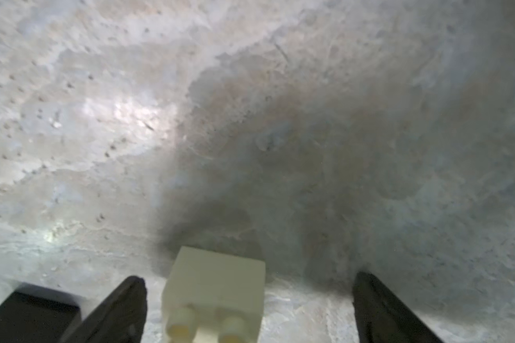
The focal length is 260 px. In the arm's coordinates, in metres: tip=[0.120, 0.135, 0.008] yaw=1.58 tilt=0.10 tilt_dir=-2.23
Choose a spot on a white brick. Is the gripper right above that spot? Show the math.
White brick: at (214, 309)
Where the gripper would land: (246, 289)
Error right in the picture ≈ -0.009 m
Error up in the picture ≈ 0.008 m (measured parallel to the ground, though from here the point appears below the landing spot)
Picture right, in the arm's axes = (cos(yaw), sin(yaw)) = (cos(1.58), sin(1.58)) = (-0.009, 1.000)
Picture up, in the arm's axes = (-sin(yaw), cos(yaw)) = (-1.000, -0.009)
Move = error right * picture right + error up * picture up = -0.009 * (-0.009, 1.000) + 0.008 * (-1.000, -0.009) = (-0.008, -0.009) m
Goal = tip + move = (0.120, 0.135) + (-0.008, -0.009) = (0.112, 0.126) m
Length of the move = sqrt((-0.008)^2 + (-0.009)^2) = 0.012 m
Lined up (within 0.02 m)? 0.012 < 0.02, so yes
